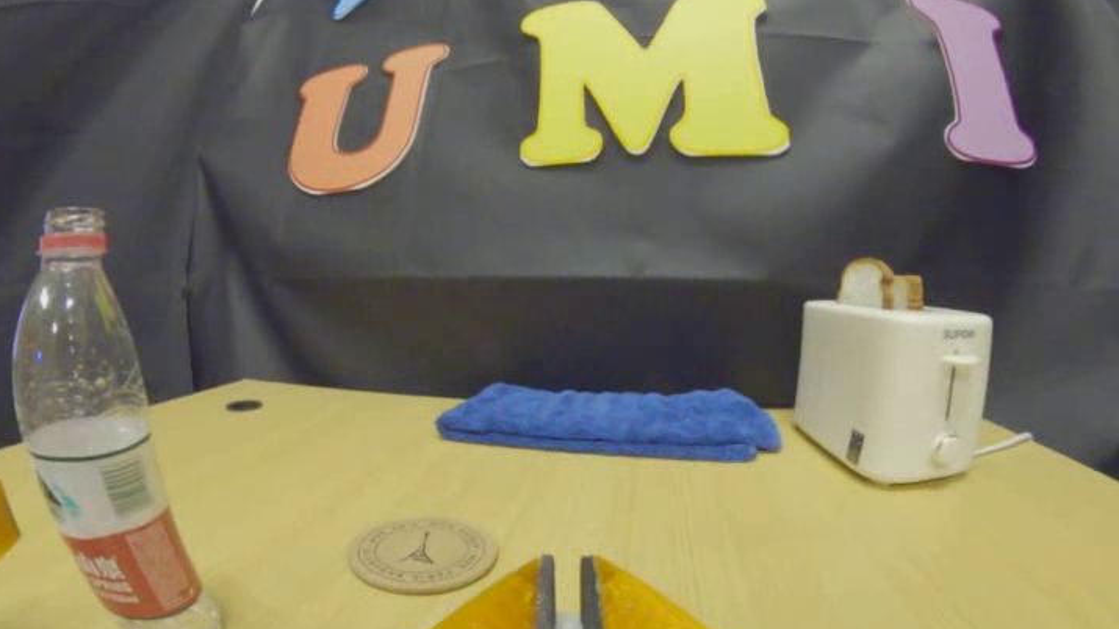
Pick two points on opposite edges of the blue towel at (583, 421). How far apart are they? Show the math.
True span ≈ 37.3 cm
Edges: (439, 418), (776, 426)
Apparent span = √((776 - 439)² + (426 - 418)²) = 337 px
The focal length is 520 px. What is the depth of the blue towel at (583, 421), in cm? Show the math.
Depth = focal length × true span / apparent span = 520 × 37.3 / 337 = 57.6 cm
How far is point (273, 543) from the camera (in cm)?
29.2
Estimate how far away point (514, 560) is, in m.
0.301
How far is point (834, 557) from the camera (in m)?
0.285
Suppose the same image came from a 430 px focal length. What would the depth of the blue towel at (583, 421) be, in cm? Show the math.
Depth = focal length × true span / apparent span = 430 × 37.3 / 337 = 47.6 cm
